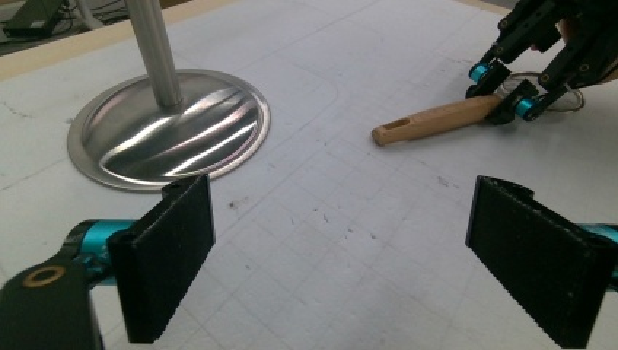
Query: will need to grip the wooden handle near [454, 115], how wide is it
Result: 2.0 cm.
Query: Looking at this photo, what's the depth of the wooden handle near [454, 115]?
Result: 25.3 cm.
